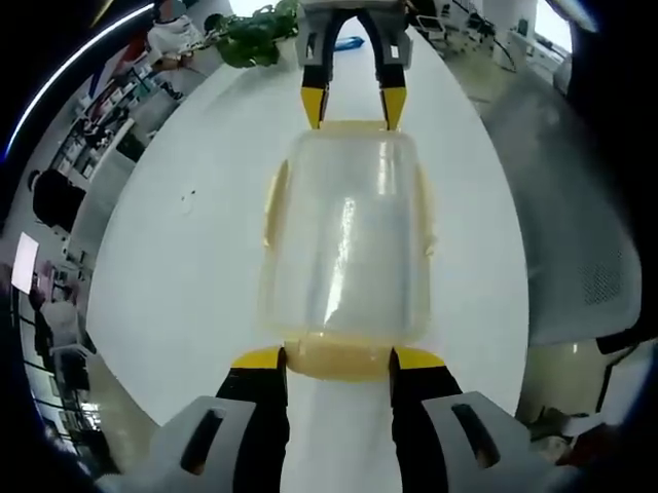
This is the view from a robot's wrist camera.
Query: Is the point at (378, 421) farther from the camera than the point at (240, 280), or is it the other way around?
(a) the point at (378, 421)
(b) the point at (240, 280)
Result: b
Query: What depth does the camera see the point at (234, 345) at?
(a) 25.1 centimeters
(b) 54.9 centimeters
(c) 120.3 centimeters
(d) 263.6 centimeters
Result: a
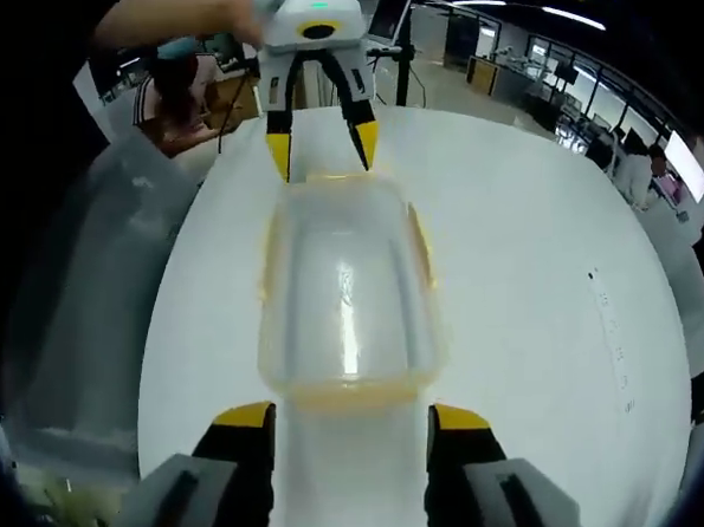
Query: Is the point at (272, 334) farther from the camera than the point at (424, 130), or is it the other way around?
(a) the point at (272, 334)
(b) the point at (424, 130)
Result: b
Query: What depth does the camera see the point at (427, 105) at?
(a) 1086.1 centimeters
(b) 234.1 centimeters
(c) 2339.4 centimeters
(d) 504.2 centimeters
Result: b
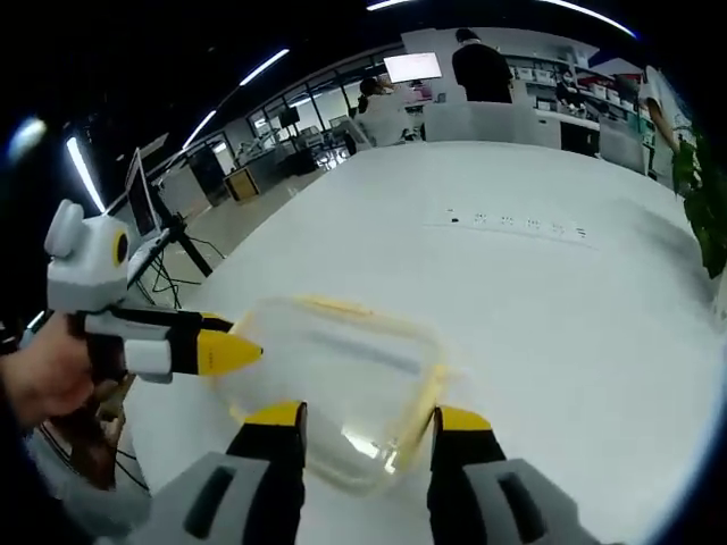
Query: Is the point at (399, 134) farther from the camera than the point at (502, 366), or is it the other way around?
(a) the point at (399, 134)
(b) the point at (502, 366)
Result: a
Query: What depth does the camera see the point at (195, 332) at?
(a) 12.8 centimeters
(b) 25.5 centimeters
Result: a
